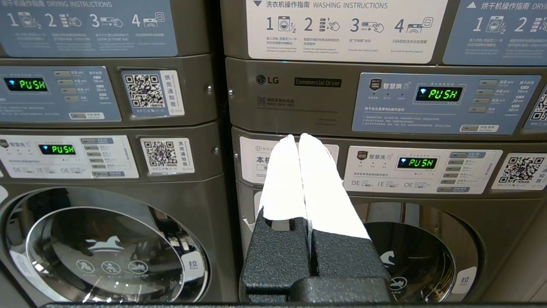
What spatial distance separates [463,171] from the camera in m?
0.530

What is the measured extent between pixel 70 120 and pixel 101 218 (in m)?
0.275

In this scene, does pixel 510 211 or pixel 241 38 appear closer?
pixel 241 38

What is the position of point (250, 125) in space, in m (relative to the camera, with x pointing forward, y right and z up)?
(0.516, -0.047, 0.054)

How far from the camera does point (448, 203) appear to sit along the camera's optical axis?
57.6cm

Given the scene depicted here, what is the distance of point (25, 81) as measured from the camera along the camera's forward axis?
1.593ft

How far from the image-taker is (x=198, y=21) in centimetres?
46.3

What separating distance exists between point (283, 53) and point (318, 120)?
128 millimetres

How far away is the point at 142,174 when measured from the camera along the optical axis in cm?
59.5

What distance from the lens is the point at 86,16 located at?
43.3cm

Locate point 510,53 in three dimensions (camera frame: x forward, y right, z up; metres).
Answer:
(0.415, 0.351, 0.151)

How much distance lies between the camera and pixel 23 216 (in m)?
0.670

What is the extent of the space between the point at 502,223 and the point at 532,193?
0.091 meters

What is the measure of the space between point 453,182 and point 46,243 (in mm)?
987

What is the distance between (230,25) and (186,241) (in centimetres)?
53.1

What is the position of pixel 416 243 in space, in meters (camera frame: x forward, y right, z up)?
(0.655, 0.332, -0.210)

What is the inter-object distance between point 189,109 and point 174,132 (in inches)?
2.42

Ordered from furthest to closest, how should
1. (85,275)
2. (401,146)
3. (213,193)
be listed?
(85,275)
(213,193)
(401,146)

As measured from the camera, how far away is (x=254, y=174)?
57.3 centimetres

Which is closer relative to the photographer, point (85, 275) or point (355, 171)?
point (355, 171)

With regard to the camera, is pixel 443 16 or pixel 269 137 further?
pixel 269 137

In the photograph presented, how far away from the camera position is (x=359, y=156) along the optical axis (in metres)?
0.519

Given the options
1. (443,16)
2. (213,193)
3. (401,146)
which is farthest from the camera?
(213,193)
